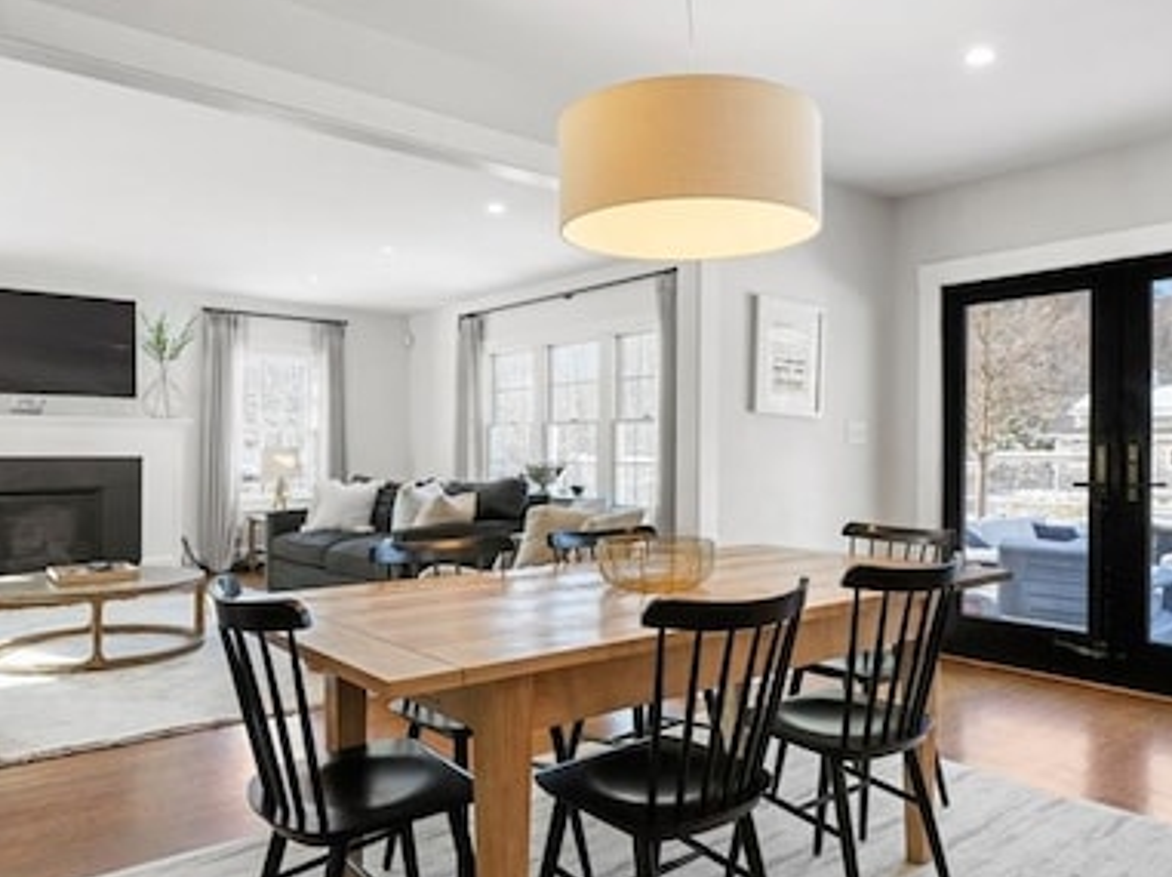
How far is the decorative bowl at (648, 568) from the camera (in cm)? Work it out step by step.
Opposite edges: (597, 564), (715, 564)
Real size ≈ 31.8 cm
Apparent size = 715 - 597 = 118 px
Focal length ≈ 930 px
Depth = focal length × real size / apparent size = 930 × 31.8 / 118 = 250.6 cm
